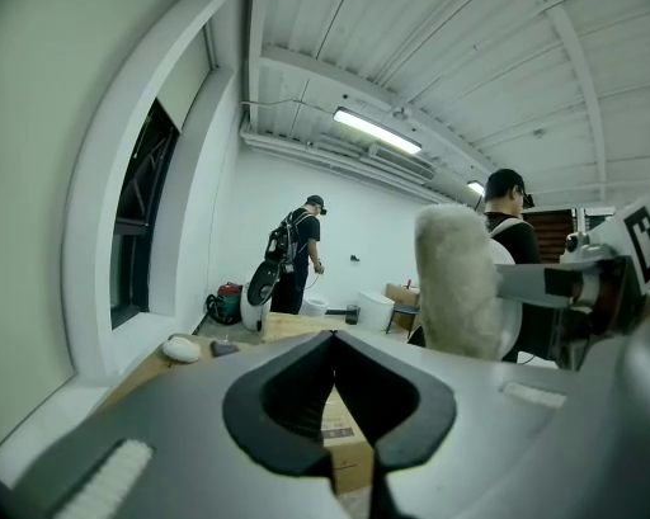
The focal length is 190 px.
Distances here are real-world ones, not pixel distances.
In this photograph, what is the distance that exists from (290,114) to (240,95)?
0.76 m

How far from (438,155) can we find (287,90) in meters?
2.44

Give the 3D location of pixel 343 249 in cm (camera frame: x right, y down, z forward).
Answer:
(31.2, -17.3, 325.2)

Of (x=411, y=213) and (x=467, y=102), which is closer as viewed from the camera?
(x=467, y=102)

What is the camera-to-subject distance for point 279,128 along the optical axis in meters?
2.61

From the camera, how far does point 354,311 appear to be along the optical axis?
3.18 metres

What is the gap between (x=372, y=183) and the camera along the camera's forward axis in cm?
329.3

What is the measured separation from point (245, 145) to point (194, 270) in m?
2.07

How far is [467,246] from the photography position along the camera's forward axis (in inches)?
4.48

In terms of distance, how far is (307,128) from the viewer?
2535 mm

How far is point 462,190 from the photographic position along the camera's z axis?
3416 millimetres

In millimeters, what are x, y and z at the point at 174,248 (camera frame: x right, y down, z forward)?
(-1121, -65, 1238)

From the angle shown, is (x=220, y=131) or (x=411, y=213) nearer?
(x=220, y=131)

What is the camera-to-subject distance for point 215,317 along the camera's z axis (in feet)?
7.38

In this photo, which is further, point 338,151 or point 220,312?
point 338,151

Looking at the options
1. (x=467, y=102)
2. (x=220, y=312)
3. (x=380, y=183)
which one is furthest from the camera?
(x=380, y=183)

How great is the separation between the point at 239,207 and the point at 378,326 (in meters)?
2.79

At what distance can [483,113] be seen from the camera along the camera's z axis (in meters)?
1.43

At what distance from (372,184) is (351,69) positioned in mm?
2101

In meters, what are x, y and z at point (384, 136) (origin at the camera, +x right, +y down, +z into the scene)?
(0.691, -1.458, 1.937)

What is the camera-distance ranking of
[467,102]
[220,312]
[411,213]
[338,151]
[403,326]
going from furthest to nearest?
1. [411,213]
2. [403,326]
3. [338,151]
4. [220,312]
5. [467,102]

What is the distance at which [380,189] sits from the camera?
3.41 meters

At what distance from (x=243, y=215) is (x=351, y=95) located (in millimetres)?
2148
